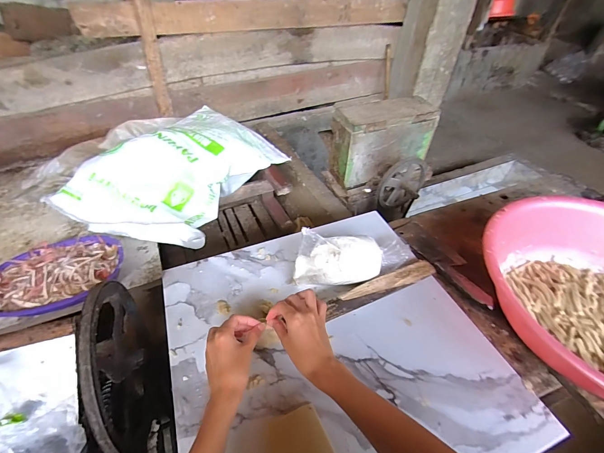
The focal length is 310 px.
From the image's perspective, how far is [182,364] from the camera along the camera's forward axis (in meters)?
0.484

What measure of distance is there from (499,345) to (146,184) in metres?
0.979

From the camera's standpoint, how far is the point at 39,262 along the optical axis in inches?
30.67

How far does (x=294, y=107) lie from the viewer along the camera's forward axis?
1699mm

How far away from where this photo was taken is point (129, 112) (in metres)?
1.305

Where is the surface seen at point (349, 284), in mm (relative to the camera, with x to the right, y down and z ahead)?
(86, 106, 560)

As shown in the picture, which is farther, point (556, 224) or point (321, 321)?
point (556, 224)

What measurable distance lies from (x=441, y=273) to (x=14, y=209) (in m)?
1.308

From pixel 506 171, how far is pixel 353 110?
1.737 metres

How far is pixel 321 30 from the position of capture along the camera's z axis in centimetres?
149.0

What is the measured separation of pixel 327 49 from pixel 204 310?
150.1 centimetres

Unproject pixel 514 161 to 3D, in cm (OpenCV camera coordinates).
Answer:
(145.7, -44.5, 210.4)

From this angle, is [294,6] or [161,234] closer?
[161,234]

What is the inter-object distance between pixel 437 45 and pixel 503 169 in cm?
104.1

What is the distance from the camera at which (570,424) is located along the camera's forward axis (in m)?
0.497

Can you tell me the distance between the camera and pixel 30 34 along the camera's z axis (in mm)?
1617

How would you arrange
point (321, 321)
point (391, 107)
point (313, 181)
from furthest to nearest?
point (313, 181) → point (391, 107) → point (321, 321)

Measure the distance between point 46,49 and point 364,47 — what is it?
1.649 m

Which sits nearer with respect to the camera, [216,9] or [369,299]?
[369,299]

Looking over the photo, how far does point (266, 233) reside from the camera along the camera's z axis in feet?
3.984

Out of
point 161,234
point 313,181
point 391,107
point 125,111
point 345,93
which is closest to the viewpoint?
point 161,234

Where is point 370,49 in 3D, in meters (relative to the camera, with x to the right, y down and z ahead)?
(0.377, -0.982, 1.696)

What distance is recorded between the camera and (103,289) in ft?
1.479
